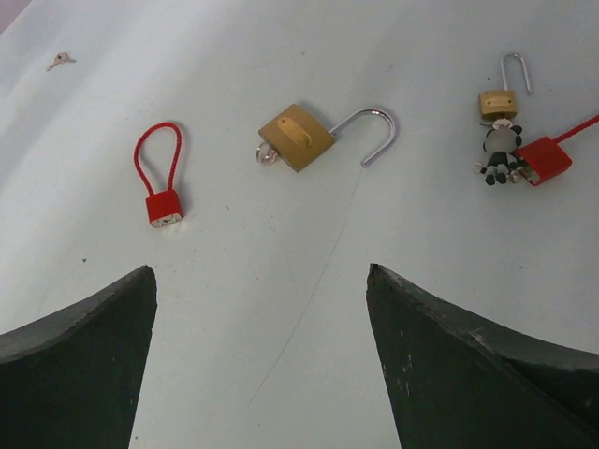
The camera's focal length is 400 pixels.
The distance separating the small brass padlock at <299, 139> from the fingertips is two hundred eighty-three millimetres.
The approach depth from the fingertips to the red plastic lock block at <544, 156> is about one hundred eighty millimetres.
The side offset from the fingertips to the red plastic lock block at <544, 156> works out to two hundred forty millimetres to the right.
